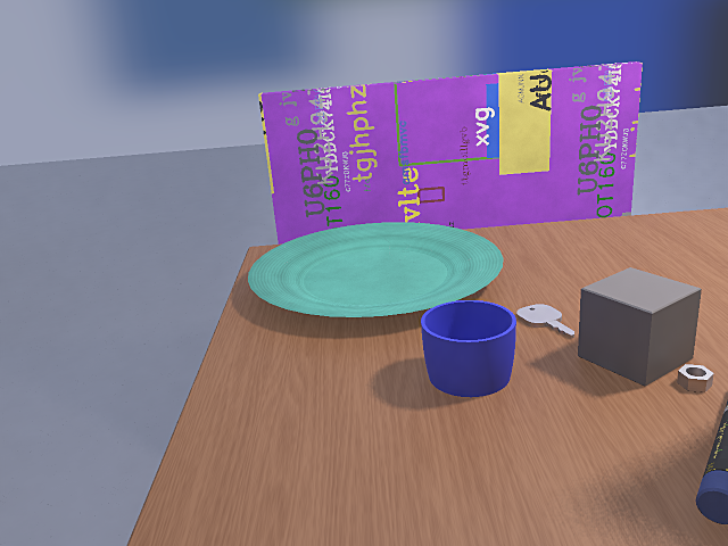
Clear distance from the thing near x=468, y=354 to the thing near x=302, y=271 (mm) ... 42
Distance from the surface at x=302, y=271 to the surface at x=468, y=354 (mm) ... 241
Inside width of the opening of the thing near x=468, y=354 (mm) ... 52
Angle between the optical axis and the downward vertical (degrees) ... 68
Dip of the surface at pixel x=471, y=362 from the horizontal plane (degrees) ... 87
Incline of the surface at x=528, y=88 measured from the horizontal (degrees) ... 90
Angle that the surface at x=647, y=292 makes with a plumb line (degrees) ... 90
